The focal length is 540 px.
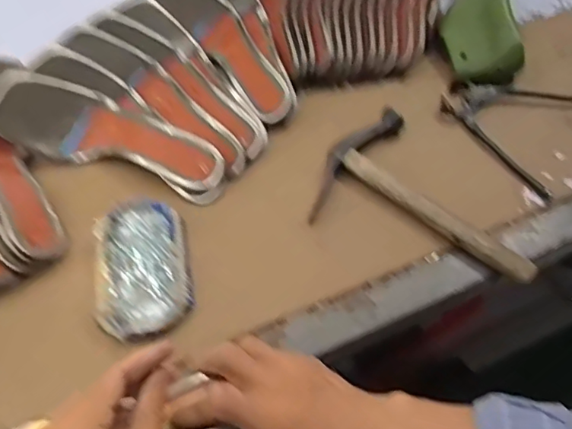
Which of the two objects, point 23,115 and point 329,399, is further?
point 23,115

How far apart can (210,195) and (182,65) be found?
0.168 metres

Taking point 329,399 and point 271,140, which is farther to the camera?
point 271,140

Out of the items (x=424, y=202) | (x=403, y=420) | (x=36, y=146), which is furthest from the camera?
(x=36, y=146)

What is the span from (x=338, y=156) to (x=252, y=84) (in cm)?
13.7

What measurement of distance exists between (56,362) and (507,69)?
55.0cm

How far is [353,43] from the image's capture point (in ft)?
2.068

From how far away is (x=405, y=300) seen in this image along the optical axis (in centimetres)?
48.0

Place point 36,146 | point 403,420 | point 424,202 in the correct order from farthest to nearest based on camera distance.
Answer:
point 36,146, point 424,202, point 403,420

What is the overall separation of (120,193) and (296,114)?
0.212 m

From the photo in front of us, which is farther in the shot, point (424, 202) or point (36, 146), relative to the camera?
point (36, 146)

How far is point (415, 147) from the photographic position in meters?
0.568

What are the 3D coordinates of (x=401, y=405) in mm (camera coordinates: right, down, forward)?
(80, 132, 372)

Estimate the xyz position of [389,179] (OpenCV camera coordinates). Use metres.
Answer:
(0.102, -0.035, 0.535)

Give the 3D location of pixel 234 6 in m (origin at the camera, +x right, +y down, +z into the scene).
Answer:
(-0.060, -0.246, 0.648)

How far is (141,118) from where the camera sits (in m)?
0.568

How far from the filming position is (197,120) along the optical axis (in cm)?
57.7

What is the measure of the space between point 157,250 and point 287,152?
0.576 ft

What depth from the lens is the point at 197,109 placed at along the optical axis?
1.917 feet

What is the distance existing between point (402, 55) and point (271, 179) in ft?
0.720

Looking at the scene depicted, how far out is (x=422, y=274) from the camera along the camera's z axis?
0.495 m

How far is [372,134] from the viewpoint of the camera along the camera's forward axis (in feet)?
1.876

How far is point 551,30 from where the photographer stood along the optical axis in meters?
0.671
